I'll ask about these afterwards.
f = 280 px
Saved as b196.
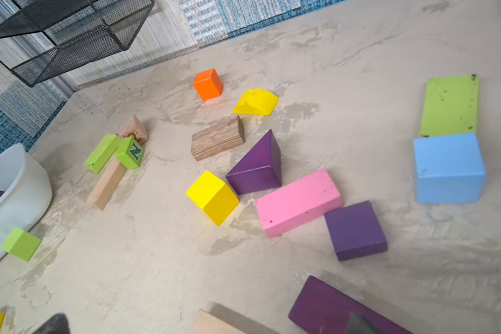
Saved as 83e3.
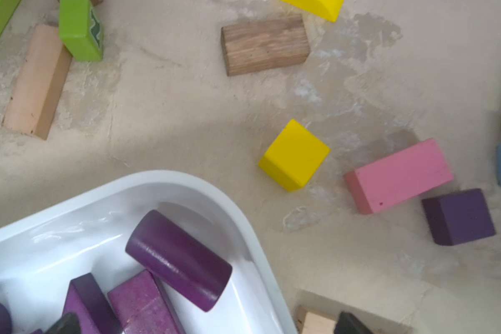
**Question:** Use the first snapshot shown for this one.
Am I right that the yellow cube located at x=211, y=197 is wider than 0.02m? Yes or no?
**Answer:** yes

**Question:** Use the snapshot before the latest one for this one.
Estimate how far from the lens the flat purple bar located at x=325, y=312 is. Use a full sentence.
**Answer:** Measured from the camera, the flat purple bar located at x=325, y=312 is 0.165m away.

